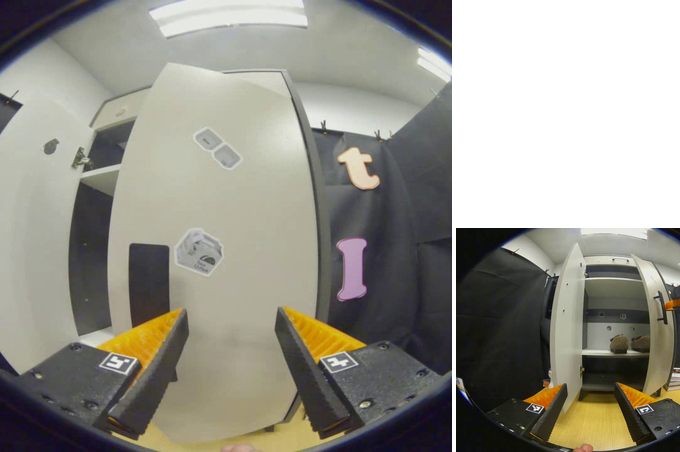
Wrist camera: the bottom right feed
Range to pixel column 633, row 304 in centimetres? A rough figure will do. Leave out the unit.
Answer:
59
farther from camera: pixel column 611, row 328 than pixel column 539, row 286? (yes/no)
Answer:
No
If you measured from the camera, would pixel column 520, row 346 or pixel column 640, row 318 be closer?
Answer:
pixel column 640, row 318
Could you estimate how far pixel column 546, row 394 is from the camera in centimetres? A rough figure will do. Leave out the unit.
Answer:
11
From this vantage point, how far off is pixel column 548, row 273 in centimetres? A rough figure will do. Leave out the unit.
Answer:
111
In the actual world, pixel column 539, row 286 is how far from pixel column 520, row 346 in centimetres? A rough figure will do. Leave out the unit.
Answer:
76
